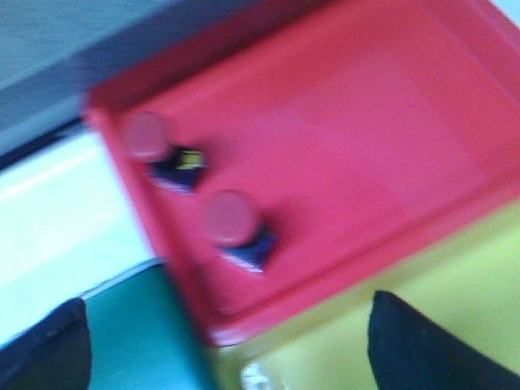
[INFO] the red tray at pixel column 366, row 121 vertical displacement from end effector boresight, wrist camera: Up: 0.8 cm
